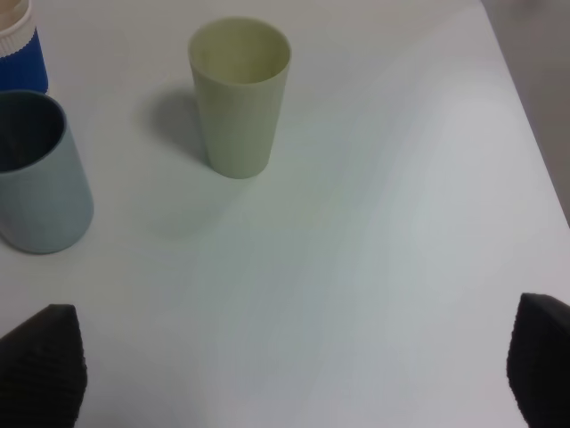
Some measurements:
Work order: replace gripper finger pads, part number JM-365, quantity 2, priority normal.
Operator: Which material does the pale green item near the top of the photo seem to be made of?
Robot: It seems to be made of plastic.
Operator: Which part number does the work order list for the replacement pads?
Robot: JM-365
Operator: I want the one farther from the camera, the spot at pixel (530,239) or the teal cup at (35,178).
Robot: Comparing the teal cup at (35,178) and the spot at pixel (530,239), the more distant object is the spot at pixel (530,239).
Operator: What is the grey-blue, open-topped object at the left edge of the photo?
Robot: A cup
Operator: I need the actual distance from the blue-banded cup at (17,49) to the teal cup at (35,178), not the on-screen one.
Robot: The actual distance between the blue-banded cup at (17,49) and the teal cup at (35,178) is close to 154 millimeters.
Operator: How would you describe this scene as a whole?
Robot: A few cups stand on a plain, pale tabletop, one of them light green, one grey-blue and one partly visible in blue and cream. Dark gripper fingers show at the lower left and right edges, and most of the table is empty.
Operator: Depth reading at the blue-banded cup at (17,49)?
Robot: From the viewpoint of this photo, the blue-banded cup at (17,49) is 416 millimeters away.
